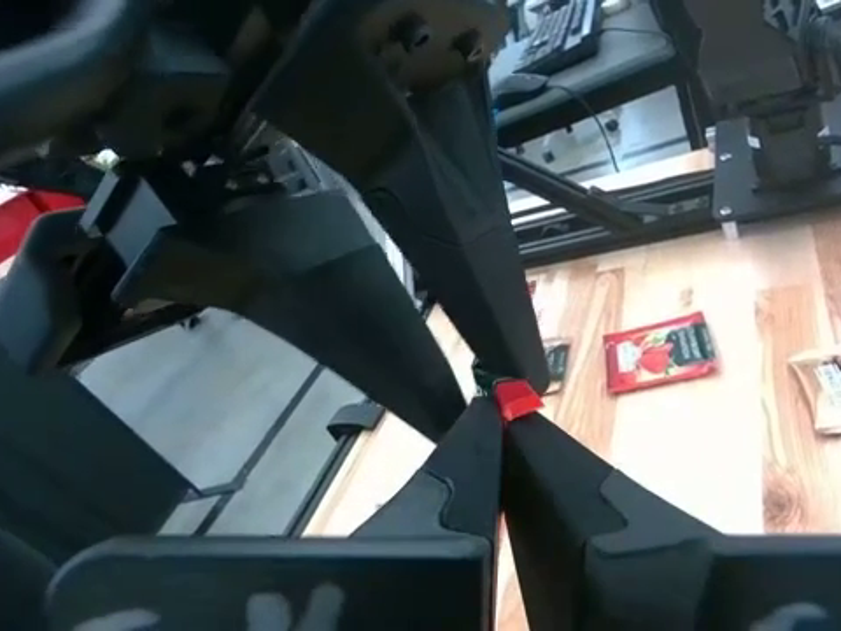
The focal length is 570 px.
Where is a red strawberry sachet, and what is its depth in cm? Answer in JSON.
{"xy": [657, 353], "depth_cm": 41.3}
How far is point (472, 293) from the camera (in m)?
0.107
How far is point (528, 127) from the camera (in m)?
0.870
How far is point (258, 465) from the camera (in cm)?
211.9
